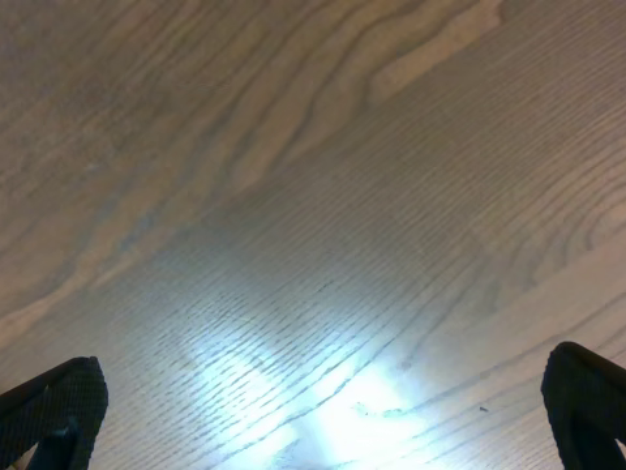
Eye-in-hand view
Does the spot at (56,52) lie farther from the camera than the spot at (403,424)? True or false? Answer: False
Find the depth of the spot at (348,188). (Unit: m) Answer: 0.29 m
I'd like the distance from the camera to the spot at (98,263). (Unit: m) Answer: 0.28 m
